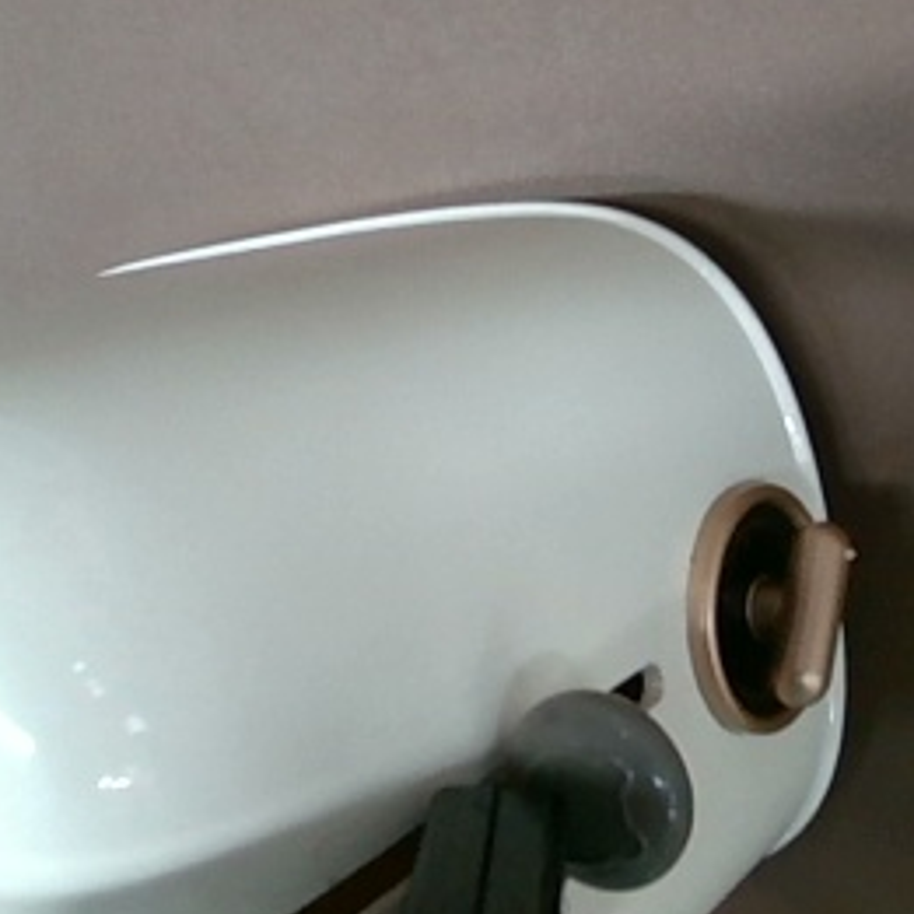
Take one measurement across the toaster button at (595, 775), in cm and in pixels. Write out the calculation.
Physical span ~ 2.4 cm
Edge pixels: (543, 705), (667, 870)
Span in the image = sqrt((667 - 543)**2 + (870 - 705)**2) = 206 px
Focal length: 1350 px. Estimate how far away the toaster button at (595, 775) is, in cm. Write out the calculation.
Depth = focal length * physical span / span in the image = 1350 * 2.4 / 206 = 15.7 cm
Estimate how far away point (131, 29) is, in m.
0.334
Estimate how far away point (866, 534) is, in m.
0.250
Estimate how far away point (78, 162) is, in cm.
35.8
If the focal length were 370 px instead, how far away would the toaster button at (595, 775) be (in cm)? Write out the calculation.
Depth = focal length * physical span / span in the image = 370 * 2.4 / 206 = 4.3 cm
